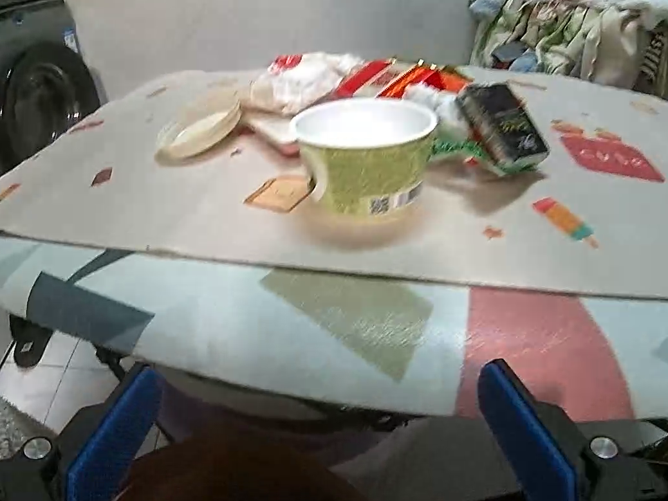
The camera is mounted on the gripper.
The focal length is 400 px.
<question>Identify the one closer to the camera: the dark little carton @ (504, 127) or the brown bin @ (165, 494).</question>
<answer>The dark little carton.</answer>
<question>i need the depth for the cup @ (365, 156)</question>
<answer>19.5 cm.</answer>
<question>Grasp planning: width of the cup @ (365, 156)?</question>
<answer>7.0 cm.</answer>
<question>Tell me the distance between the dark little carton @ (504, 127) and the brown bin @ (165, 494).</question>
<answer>40.8 cm.</answer>
